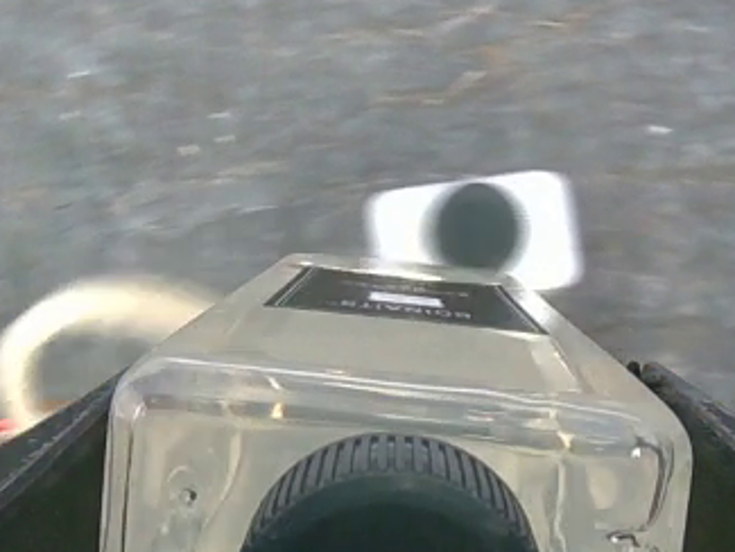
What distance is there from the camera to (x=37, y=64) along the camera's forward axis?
0.520 meters

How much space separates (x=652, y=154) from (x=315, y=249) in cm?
19.9

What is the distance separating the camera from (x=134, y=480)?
0.116 meters

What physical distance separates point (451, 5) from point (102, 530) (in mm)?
451

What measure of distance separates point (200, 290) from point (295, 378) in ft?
1.269

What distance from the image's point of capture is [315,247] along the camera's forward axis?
49.7 centimetres

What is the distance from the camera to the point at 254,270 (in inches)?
19.61

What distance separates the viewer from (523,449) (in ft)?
0.387

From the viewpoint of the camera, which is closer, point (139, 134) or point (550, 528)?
point (550, 528)

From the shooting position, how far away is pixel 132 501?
0.116 m

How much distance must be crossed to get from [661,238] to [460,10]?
0.175 meters

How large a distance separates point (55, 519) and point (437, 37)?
446 mm

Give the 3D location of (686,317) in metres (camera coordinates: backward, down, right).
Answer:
(-0.485, 0.023, 0.178)

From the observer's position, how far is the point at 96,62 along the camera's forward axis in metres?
0.518

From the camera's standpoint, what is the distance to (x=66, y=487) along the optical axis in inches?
4.25

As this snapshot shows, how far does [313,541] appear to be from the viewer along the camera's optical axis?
0.332ft

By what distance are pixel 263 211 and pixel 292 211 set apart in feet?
0.055

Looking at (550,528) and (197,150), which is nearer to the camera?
(550,528)

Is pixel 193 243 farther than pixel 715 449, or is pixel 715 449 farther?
pixel 193 243

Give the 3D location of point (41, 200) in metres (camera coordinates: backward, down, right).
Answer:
(-0.510, -0.043, -0.185)

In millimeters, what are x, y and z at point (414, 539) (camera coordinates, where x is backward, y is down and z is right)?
(-100, 30, 5)
